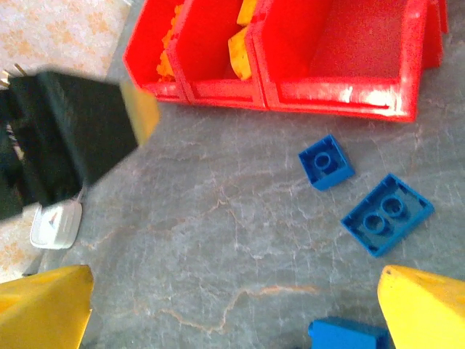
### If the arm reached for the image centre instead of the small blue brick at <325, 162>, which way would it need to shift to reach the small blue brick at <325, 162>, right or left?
right

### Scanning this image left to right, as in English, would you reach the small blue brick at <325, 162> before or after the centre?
after

